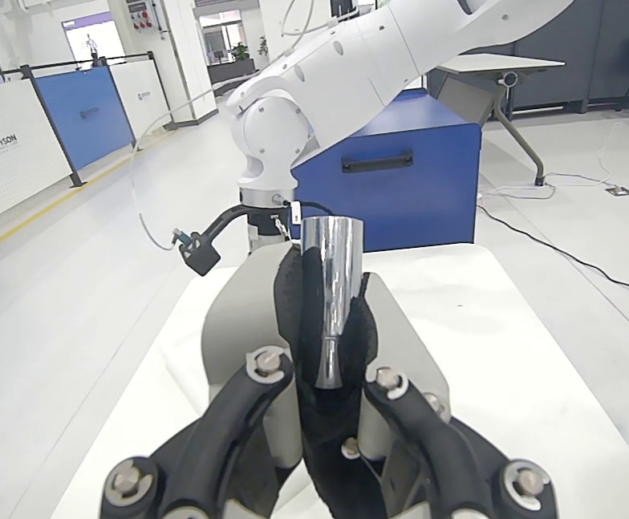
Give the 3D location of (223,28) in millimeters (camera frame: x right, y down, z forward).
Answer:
(-1499, -3805, 6514)

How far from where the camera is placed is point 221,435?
0.076m

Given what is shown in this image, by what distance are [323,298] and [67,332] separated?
2.051m

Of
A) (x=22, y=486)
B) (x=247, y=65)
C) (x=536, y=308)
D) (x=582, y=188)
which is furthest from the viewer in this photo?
(x=247, y=65)

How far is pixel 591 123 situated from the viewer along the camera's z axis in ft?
11.716

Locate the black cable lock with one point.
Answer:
(335,253)

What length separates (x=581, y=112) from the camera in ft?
12.803

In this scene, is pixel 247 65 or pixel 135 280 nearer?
pixel 135 280

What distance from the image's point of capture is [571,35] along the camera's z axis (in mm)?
3478

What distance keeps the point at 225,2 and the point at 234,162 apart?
4.054m

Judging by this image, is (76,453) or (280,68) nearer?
(280,68)

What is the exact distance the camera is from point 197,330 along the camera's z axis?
580 millimetres

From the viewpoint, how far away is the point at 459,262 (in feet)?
2.304

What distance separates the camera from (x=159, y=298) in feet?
6.328

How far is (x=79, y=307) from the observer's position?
197.6 centimetres

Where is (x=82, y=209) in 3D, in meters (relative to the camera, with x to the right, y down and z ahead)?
(-2.057, -0.440, 3.466)

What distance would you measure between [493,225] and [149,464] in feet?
7.636

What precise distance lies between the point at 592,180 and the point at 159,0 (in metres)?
5.166
